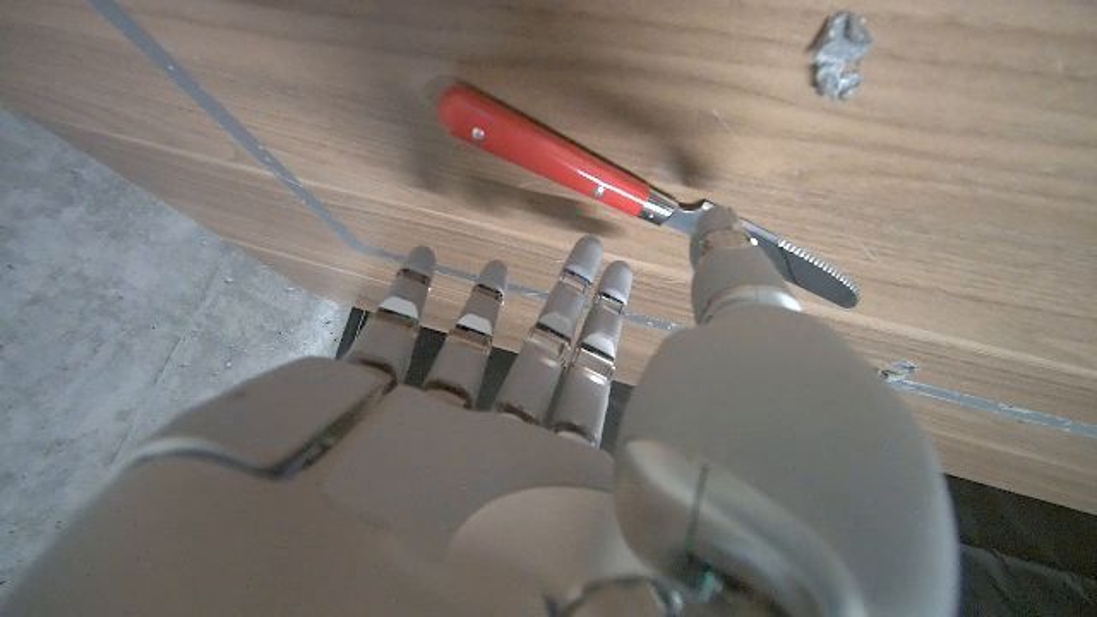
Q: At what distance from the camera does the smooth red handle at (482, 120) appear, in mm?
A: Somewhere near 142mm.
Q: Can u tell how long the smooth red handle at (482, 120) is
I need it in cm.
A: I'd put the smooth red handle at (482, 120) at 8.7cm.
